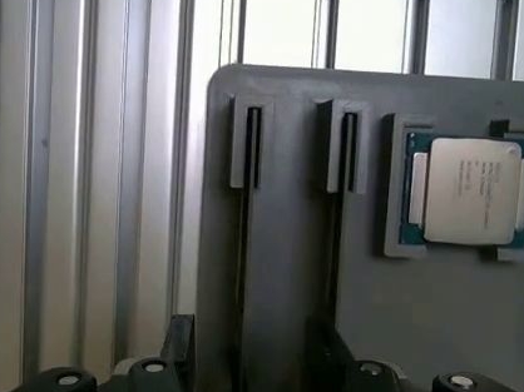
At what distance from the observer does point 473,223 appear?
20.7cm

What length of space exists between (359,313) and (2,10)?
7.83 inches

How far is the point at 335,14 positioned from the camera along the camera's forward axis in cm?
21.6

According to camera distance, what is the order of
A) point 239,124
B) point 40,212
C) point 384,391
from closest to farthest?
point 384,391 < point 239,124 < point 40,212

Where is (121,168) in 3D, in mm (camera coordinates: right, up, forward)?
(-60, 12, 208)

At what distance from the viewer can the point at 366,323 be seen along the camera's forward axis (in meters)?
0.218

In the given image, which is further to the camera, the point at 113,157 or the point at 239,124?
the point at 113,157

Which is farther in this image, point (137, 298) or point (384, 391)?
point (137, 298)

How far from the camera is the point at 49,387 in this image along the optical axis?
9.1cm

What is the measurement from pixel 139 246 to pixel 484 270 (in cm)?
14.9

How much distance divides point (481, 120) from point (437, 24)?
0.151ft

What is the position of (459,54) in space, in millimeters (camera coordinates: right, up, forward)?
(85, 62, 222)

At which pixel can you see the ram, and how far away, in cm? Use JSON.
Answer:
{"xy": [242, 257], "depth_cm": 21.0}

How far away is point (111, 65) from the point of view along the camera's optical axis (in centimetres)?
20.3

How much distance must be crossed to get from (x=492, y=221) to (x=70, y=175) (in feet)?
0.574

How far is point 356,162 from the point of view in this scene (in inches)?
7.42

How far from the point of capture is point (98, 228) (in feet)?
0.678

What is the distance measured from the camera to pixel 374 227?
8.47 inches
